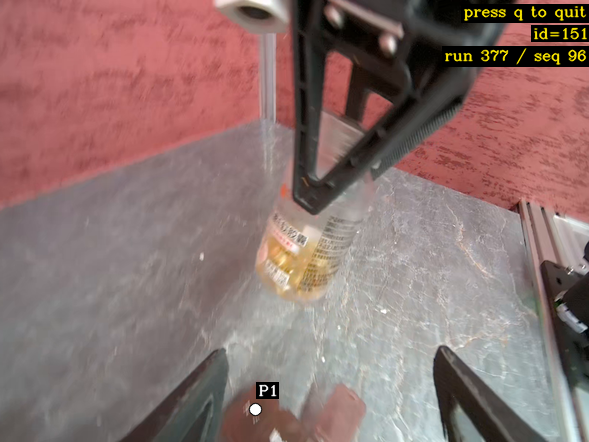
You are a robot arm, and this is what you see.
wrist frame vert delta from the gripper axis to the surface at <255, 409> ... down 0.13 m
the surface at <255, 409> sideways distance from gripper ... left 0.06 m
